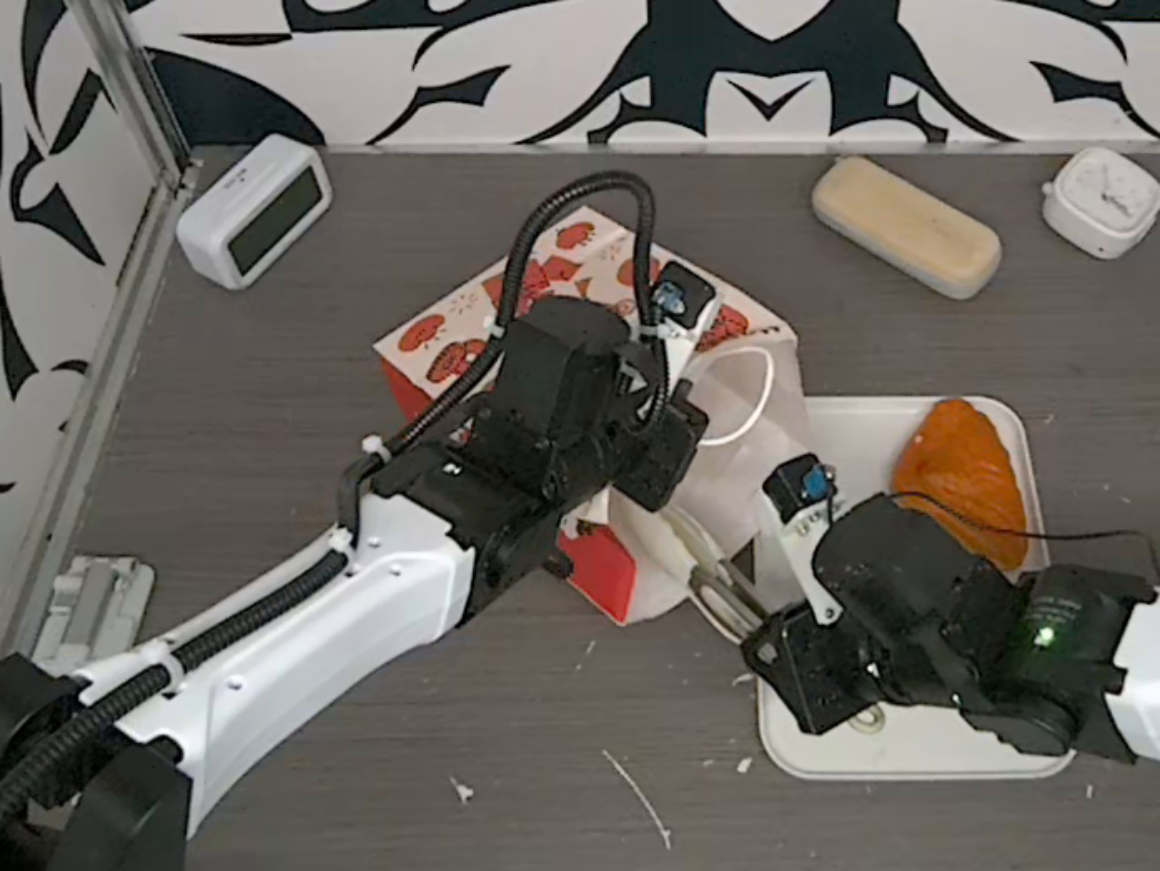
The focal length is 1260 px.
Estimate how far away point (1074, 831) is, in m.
0.845
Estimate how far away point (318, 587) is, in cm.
53.0
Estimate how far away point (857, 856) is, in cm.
82.2
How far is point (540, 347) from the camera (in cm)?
64.1
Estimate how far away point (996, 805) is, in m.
0.845
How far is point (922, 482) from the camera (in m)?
0.965
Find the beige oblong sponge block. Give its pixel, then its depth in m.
(866, 205), 1.154 m
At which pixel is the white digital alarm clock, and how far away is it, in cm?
(247, 222), 108.5 cm
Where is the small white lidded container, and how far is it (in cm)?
(1100, 200), 115.3 cm
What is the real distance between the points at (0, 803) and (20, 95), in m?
0.794
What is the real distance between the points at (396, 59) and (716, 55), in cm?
30.3
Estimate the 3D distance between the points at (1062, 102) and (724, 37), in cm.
34.1
